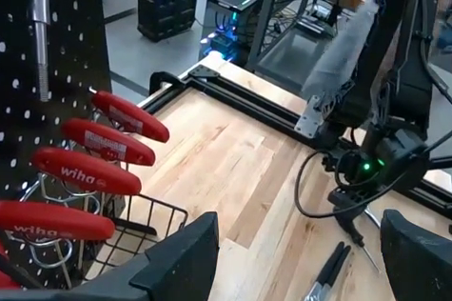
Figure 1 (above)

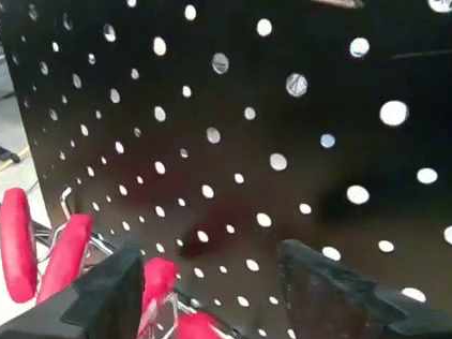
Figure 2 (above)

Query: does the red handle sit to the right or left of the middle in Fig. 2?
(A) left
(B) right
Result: (A)
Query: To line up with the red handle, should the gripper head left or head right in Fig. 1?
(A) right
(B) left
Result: (B)
